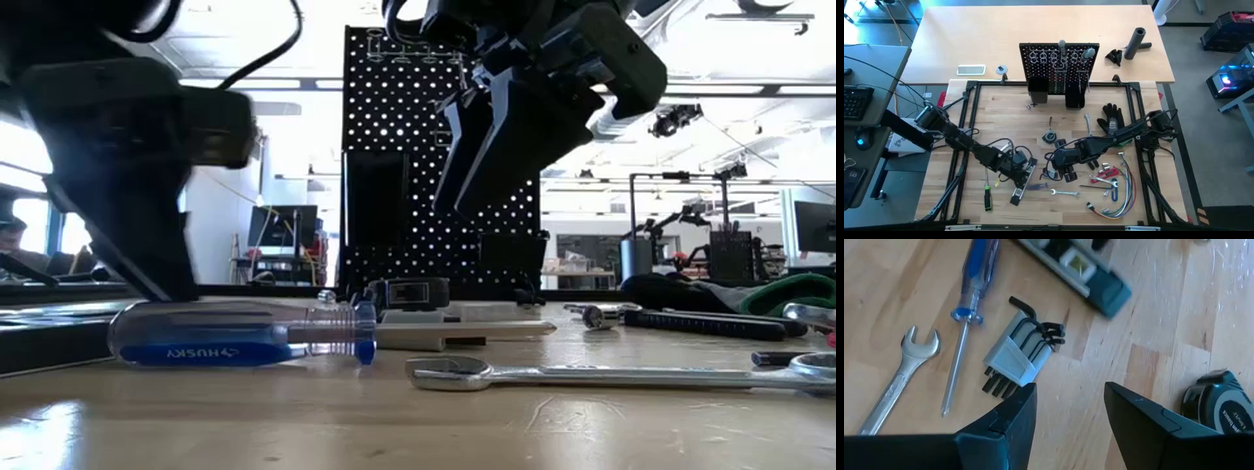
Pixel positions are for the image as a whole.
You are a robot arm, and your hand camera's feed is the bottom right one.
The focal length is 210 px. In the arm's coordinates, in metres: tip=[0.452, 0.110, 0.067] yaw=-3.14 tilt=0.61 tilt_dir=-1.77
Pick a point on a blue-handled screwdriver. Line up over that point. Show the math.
Blue-handled screwdriver: at (975, 274)
Spot straight below the gripper: (1052, 396)
Gap right in the picture ≈ -0.069 m
Gap up in the picture ≈ 0.097 m
Picture right, in the arm's axes = (cos(yaw), sin(yaw)) = (cos(-3.14), sin(-3.14)) = (-1.000, -0.002)
Picture up, in the arm's axes = (-sin(yaw), cos(yaw)) = (0.002, -1.000)
Move = gap right × picture right + gap up × picture up = -0.069 × (-1.000, -0.002) + 0.097 × (0.002, -1.000) = (0.069, -0.097) m
Target = tip + move = (0.452, 0.110) + (0.069, -0.097) = (0.521, 0.013) m
Distance to move = √(0.069² + (-0.097)²) = 0.119 m
Lined up before moving (within 0.02 m)? 0.119 ≥ 0.02, so no
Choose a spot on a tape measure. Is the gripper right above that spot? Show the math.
Tape measure: at (1219, 399)
Spot straight below the gripper: (1052, 396)
Gap right in the picture ≈ 0.133 m
Gap up in the picture ≈ -0.002 m
Picture right, in the arm's axes = (cos(yaw), sin(yaw)) = (cos(-3.14), sin(-3.14)) = (-1.000, -0.002)
Picture up, in the arm's axes = (-sin(yaw), cos(yaw)) = (0.002, -1.000)
Move = gap right × picture right + gap up × picture up = 0.133 × (-1.000, -0.002) + (-0.002) × (0.002, -1.000) = (-0.133, 0.002) m
Target = tip + move = (0.452, 0.110) + (-0.133, 0.002) = (0.319, 0.112) m
Distance to move = √((-0.133)² + 0.002²) = 0.133 m
Lined up (within 0.02 m)? 0.133 ≥ 0.02, so no
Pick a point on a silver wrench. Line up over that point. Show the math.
Silver wrench: at (905, 370)
Spot straight below the gripper: (1052, 396)
Gap right in the picture ≈ -0.120 m
Gap up in the picture ≈ 0.019 m
Picture right, in the arm's axes = (cos(yaw), sin(yaw)) = (cos(-3.14), sin(-3.14)) = (-1.000, -0.002)
Picture up, in the arm's axes = (-sin(yaw), cos(yaw)) = (0.002, -1.000)
Move = gap right × picture right + gap up × picture up = -0.120 × (-1.000, -0.002) + 0.019 × (0.002, -1.000) = (0.120, -0.019) m
Target = tip + move = (0.452, 0.110) + (0.120, -0.019) = (0.572, 0.091) m
Distance to move = √(0.120² + (-0.019)²) = 0.121 m
Lined up before moving (within 0.02 m)? 0.121 ≥ 0.02, so no
